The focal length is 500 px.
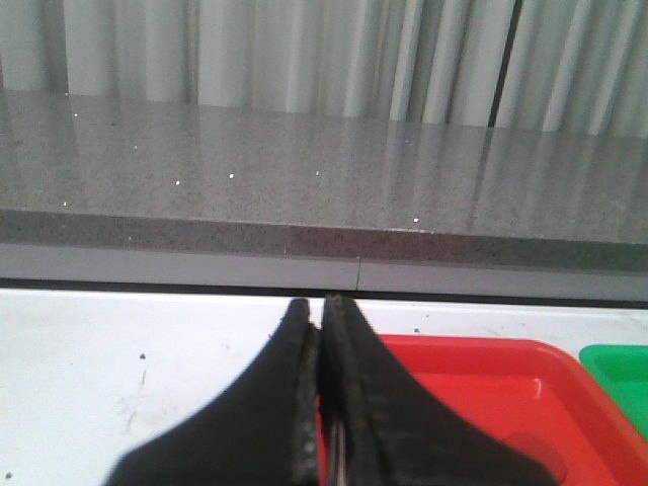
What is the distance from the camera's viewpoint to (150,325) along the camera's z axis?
0.519 meters

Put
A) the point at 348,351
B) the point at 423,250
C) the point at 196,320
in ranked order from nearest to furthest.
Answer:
1. the point at 348,351
2. the point at 196,320
3. the point at 423,250

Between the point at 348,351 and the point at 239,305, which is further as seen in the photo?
the point at 239,305

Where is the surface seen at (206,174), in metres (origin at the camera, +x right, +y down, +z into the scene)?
(-0.162, -0.063, 0.679)

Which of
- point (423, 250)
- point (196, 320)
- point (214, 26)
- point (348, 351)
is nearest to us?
point (348, 351)

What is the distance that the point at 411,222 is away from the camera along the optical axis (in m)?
0.589

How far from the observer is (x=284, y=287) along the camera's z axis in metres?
0.590

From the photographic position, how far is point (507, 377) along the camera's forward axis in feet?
1.588

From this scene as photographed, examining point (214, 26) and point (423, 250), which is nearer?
point (423, 250)

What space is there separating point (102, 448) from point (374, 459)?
1.245 ft

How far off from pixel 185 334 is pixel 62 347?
4.43 inches

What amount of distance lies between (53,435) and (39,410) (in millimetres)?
33

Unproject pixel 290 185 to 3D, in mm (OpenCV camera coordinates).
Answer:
(-47, -47, 670)

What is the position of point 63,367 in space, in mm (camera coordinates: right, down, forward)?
(-235, 132, 451)

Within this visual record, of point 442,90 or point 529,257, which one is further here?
point 442,90

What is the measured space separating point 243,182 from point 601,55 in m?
0.887

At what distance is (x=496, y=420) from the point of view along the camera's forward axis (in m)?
0.431

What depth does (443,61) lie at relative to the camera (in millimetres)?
1046

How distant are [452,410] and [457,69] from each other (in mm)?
1107

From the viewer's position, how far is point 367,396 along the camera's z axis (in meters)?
0.076

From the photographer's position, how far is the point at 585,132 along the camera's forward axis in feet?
3.837

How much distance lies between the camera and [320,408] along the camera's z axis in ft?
0.348
